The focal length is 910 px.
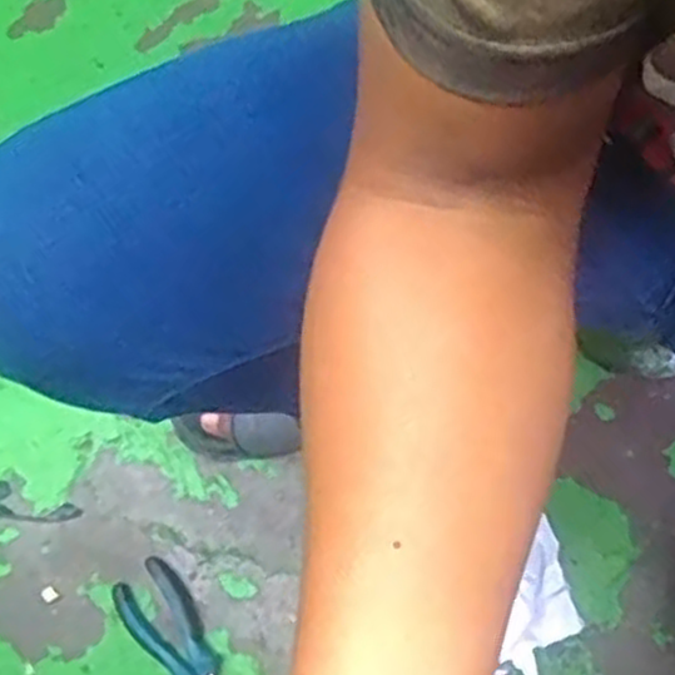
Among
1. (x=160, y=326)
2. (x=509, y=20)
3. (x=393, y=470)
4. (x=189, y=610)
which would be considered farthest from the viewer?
(x=189, y=610)

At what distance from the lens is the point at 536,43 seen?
26.0 centimetres

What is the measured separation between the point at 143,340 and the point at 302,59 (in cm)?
16.5

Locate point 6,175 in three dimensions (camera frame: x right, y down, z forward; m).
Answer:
(-0.153, -0.075, 0.427)

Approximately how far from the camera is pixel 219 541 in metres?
0.82

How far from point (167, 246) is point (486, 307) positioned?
16.4 centimetres

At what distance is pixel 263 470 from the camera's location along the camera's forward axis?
2.753ft

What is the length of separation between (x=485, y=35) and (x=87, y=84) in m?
0.83

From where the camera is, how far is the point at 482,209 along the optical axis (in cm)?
32.1

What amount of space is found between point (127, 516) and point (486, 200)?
24.20 inches

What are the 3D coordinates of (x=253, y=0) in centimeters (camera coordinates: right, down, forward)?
(-9.1, -36.6, 98.9)

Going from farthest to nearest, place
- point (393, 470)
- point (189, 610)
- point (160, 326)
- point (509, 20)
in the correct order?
1. point (189, 610)
2. point (160, 326)
3. point (393, 470)
4. point (509, 20)

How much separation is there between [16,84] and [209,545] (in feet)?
1.81

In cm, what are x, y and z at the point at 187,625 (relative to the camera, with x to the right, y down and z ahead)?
(-13.1, 25.2, 80.0)

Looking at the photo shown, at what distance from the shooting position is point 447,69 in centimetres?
27.6

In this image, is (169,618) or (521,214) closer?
(521,214)

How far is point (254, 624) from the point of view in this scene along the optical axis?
80.2cm

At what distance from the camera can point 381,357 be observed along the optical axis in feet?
1.05

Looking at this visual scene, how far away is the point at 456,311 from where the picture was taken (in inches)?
12.48

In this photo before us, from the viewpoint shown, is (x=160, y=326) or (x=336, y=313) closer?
(x=336, y=313)

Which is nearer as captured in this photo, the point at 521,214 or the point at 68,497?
the point at 521,214

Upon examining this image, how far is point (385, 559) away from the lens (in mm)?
306

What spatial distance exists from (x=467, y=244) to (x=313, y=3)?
2.412ft
